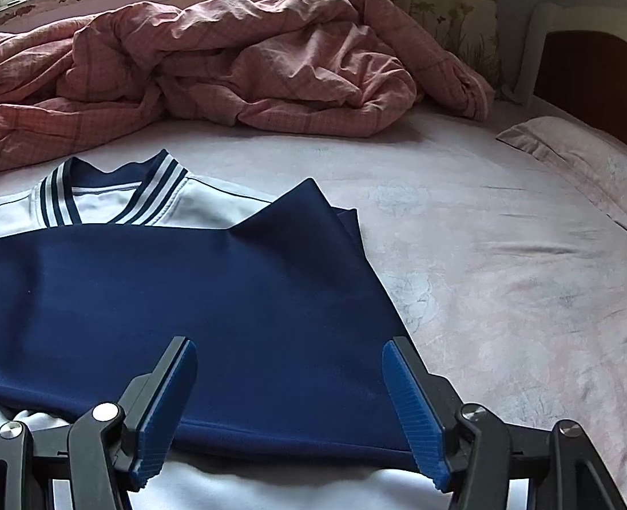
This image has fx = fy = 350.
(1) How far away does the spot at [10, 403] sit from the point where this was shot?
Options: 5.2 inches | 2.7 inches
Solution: 5.2 inches
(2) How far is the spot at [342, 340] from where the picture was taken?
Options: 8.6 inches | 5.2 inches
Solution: 8.6 inches
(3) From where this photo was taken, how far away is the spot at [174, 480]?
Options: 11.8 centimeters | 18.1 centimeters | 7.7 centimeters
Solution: 11.8 centimeters
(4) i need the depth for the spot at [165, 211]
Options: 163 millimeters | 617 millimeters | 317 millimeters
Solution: 317 millimeters
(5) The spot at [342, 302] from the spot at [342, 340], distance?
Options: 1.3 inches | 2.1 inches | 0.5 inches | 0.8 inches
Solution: 1.3 inches
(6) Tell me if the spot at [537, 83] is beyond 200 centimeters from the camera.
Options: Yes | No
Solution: No
